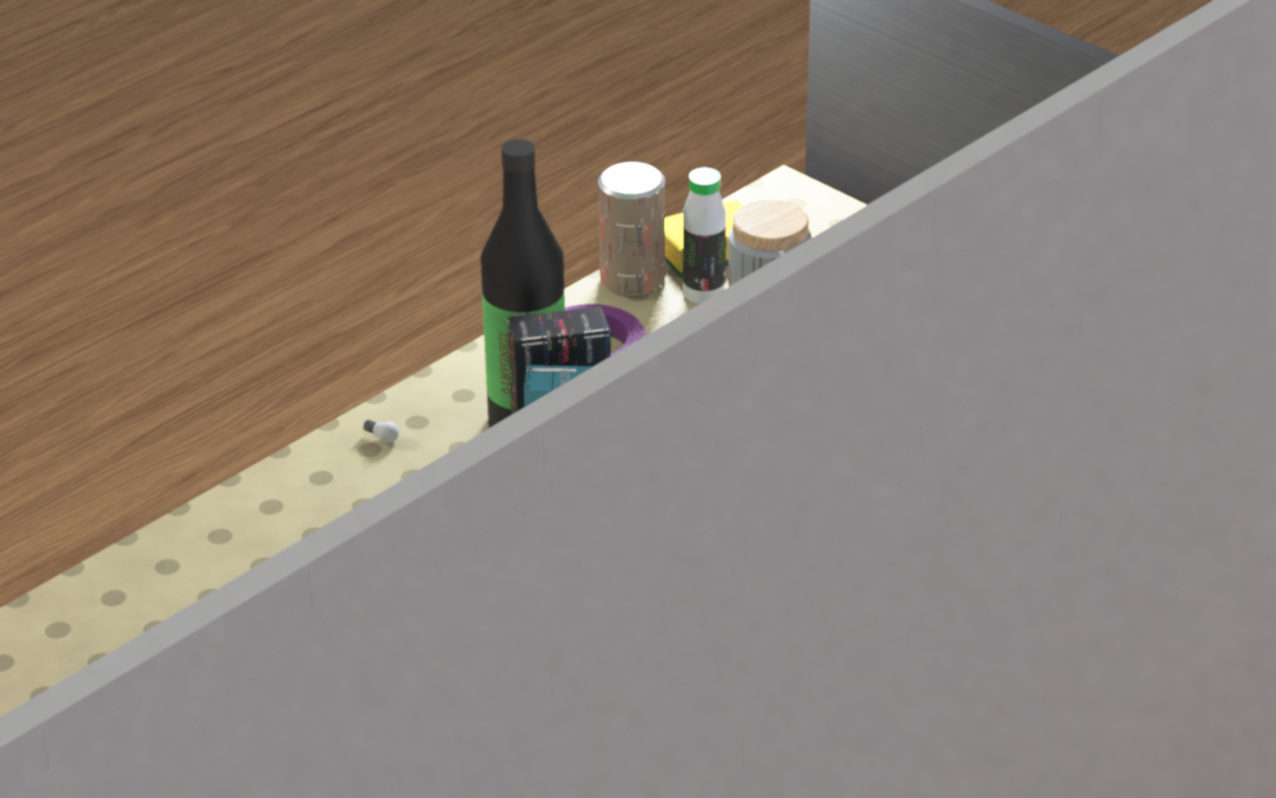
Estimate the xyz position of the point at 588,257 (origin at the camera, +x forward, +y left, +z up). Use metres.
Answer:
(4.262, 0.071, 0.203)

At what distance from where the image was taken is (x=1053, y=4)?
15.989 ft

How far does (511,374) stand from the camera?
263.1 centimetres

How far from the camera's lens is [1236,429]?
255.1 centimetres

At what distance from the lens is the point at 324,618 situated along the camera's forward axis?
1740 millimetres

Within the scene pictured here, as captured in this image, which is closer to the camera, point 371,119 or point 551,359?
point 551,359

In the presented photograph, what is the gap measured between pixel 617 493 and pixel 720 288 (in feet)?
3.509

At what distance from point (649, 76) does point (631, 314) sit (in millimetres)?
1837

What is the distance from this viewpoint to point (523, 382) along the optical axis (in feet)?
8.551

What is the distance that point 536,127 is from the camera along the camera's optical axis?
4.564 m

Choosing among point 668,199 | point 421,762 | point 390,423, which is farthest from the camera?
point 668,199

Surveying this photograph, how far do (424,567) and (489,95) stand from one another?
114.75 inches

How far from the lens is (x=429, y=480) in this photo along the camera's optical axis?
1772mm

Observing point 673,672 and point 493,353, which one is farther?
point 493,353

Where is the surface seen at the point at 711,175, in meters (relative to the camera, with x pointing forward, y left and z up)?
(2.901, -0.072, 0.220)

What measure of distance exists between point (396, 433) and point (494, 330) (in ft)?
0.481

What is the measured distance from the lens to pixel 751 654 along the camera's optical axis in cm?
211.2

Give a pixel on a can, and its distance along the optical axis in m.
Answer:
(631, 228), 2.921 m
